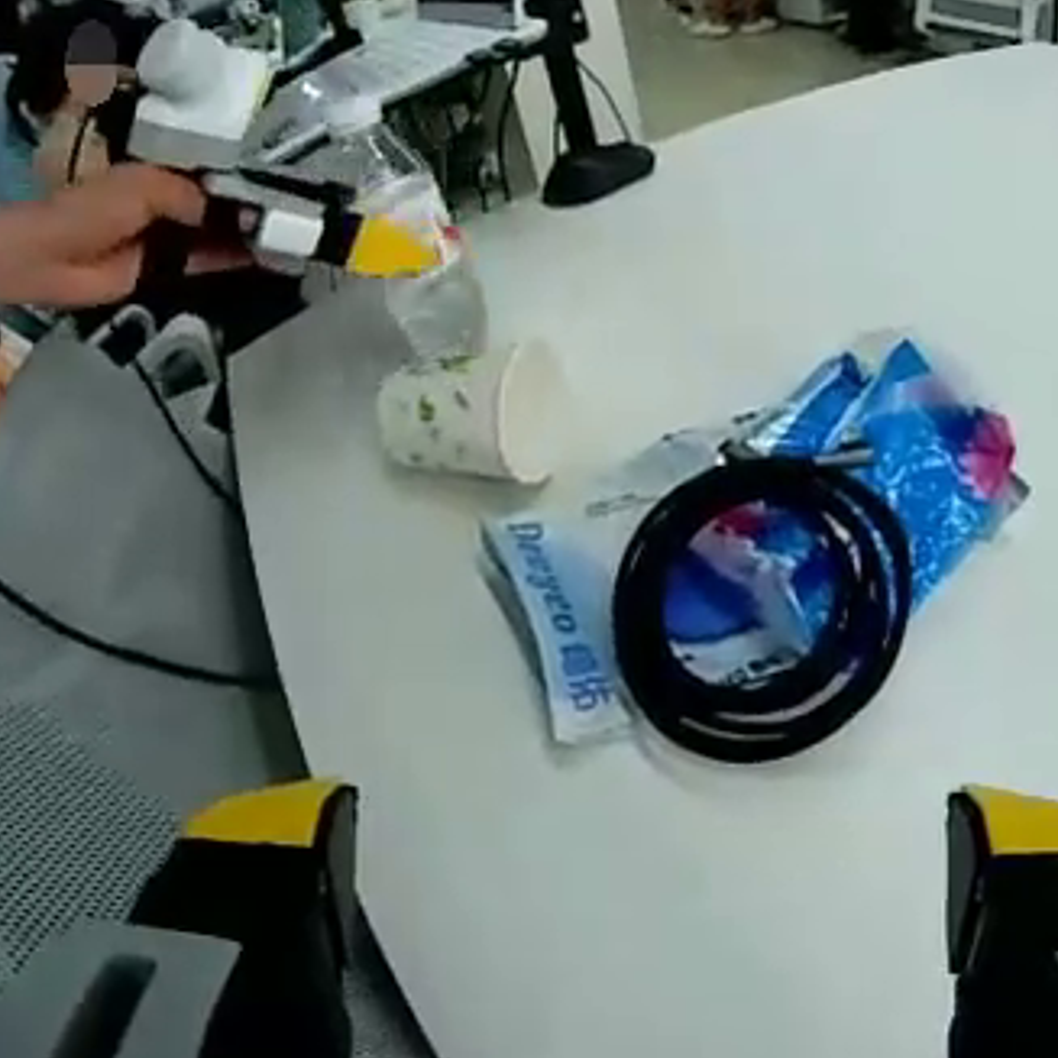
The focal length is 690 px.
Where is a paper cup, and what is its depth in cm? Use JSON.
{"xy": [483, 415], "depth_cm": 30.1}
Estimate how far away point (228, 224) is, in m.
0.292
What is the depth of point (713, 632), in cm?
26.2
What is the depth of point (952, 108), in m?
0.589
